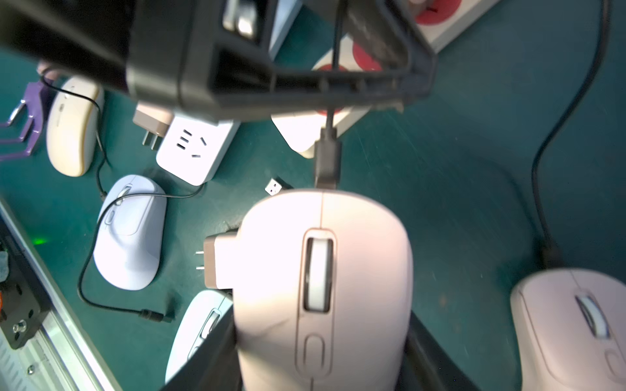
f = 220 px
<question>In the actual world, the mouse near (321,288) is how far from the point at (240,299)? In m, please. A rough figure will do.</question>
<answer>Estimated: 0.03 metres.</answer>
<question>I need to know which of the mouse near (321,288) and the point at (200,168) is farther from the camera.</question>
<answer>It would be the point at (200,168).</answer>
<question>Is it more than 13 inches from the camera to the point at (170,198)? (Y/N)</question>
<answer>N</answer>
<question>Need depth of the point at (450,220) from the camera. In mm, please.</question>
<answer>166 millimetres.</answer>
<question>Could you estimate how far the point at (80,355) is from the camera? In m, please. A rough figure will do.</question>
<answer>Approximately 0.25 metres.</answer>
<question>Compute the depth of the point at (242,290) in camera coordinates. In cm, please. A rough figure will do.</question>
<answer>It's 7 centimetres away.</answer>
